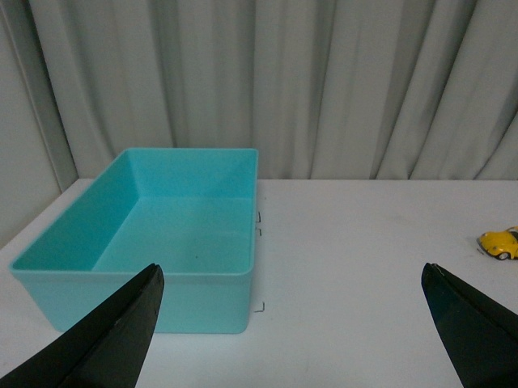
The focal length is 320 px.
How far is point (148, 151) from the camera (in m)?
0.56
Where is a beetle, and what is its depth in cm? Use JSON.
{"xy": [499, 243], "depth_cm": 47.8}
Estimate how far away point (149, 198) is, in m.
0.62
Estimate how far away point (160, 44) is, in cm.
52.9
